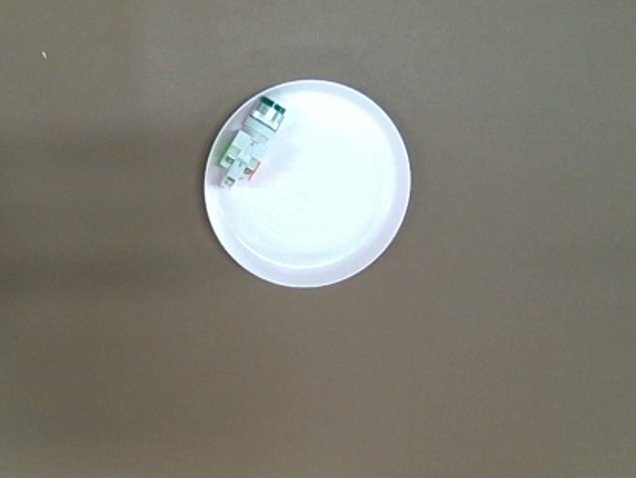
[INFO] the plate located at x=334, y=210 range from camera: 55.9 cm.
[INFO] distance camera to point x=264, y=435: 60.4 cm.
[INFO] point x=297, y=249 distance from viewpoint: 56.2 cm.
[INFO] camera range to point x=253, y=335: 57.8 cm.
